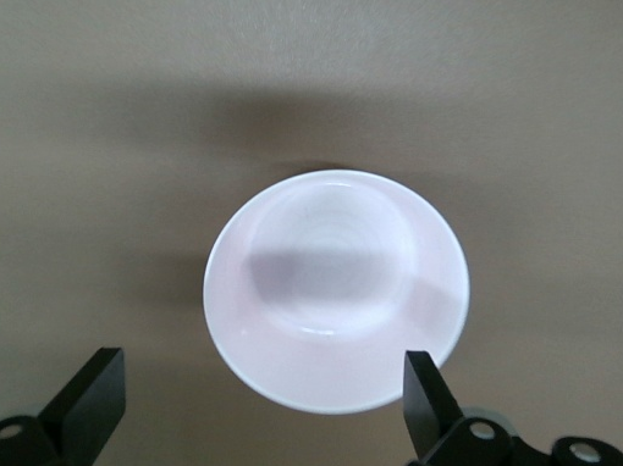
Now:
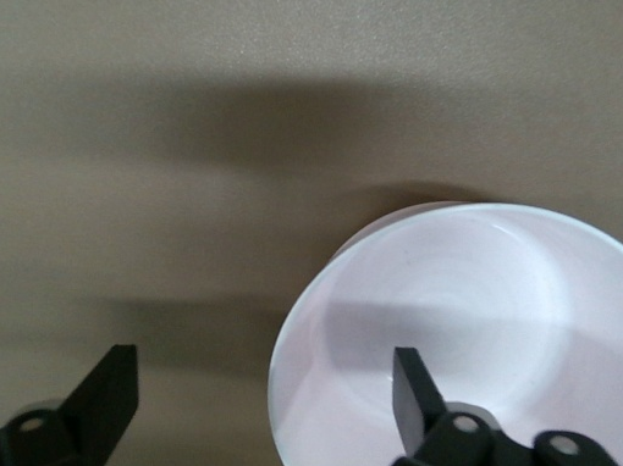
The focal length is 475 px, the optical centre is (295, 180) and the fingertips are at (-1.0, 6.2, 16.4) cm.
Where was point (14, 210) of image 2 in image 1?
[26, 180]
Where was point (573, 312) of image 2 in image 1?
[417, 250]
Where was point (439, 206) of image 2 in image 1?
[322, 174]
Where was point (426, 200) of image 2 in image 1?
[319, 172]
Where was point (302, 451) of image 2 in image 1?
[238, 354]
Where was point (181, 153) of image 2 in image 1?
[148, 139]
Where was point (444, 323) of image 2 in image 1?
[333, 260]
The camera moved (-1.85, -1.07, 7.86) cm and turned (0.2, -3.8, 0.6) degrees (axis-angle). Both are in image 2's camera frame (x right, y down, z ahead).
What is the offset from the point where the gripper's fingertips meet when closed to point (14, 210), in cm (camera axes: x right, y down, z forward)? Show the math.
Same point in image 1: (26, 180)
Lens distortion: small
With the camera's turn undone = (26, 180) rotated by (-0.2, 3.8, -0.6) degrees = (66, 184)
Disparity in x = 66 - 14 = 52 px
Pixels from centre = 66 - 295 = -229 px
Depth = (focal length * move right - pixels from centre * move ahead) / disparity = (475 * (-1.85) - (-229) * 7.86) / 52 = (-878.75 - (-1799.94)) / 52 = 921.19 / 52 = 17.7 cm
Right of the camera = (x - centre x) * depth / focal length = (14 - 295) * 17.7 / 475 = -10.5 cm
Down from the camera = (y - centre y) * depth / focal length = (210 - 180) * 17.7 / 475 = 1.1 cm
Offset = (right, down, depth) - fingertips = (-10.5, 1.1, 17.7) - (-1.0, 6.2, 16.4) = (-9.5, -5.1, 1.3) cm
Between the fingers? no
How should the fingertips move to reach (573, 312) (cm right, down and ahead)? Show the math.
Same point in image 1: (417, 250)
Lens distortion: small
With the camera's turn undone = (417, 250) rotated by (-0.2, 3.8, -0.6) degrees = (452, 252)
Disparity in x = 452 - 573 = -121 px
Pixels from centre = 452 - 295 = 157 px
Depth = (focal length * move right - pixels from centre * move ahead) / disparity = (475 * (-1.85) - 157 * 7.86) / (-121) = (-878.75 - 1234.02) / (-121) = -2112.77 / (-121) = 17.5 cm
Right of the camera = (x - centre x) * depth / focal length = (573 - 295) * 17.5 / 475 = 10.2 cm
Down from the camera = (y - centre y) * depth / focal length = (312 - 180) * 17.5 / 475 = 4.9 cm
Offset = (right, down, depth) - fingertips = (10.2, 4.9, 17.5) - (-1.0, 6.2, 16.4) = (11.2, -1.3, 1.1) cm
Between the fingers? no
